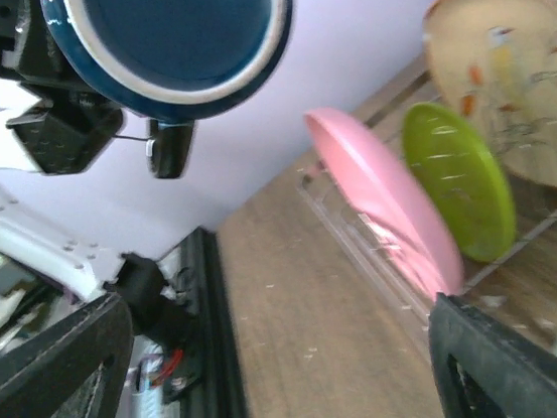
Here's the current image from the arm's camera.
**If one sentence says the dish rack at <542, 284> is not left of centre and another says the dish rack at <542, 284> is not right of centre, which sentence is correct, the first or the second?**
The first

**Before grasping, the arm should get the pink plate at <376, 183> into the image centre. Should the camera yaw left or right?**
Right

